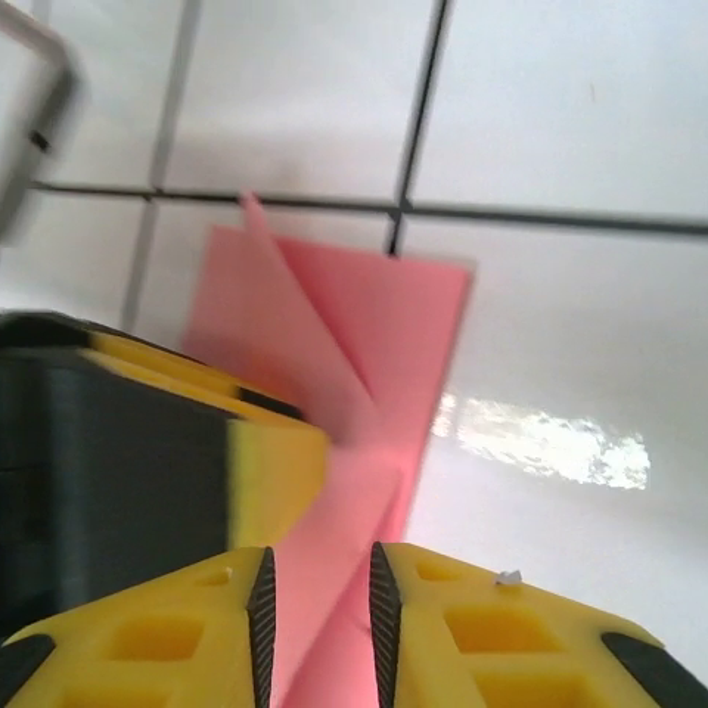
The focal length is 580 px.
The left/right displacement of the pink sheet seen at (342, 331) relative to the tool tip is 0.007 m right.
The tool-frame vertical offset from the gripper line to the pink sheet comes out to 0.006 m up.
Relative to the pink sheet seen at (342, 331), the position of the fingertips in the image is lower.
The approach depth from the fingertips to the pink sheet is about 0.085 m.
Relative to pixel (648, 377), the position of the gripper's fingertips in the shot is lower.
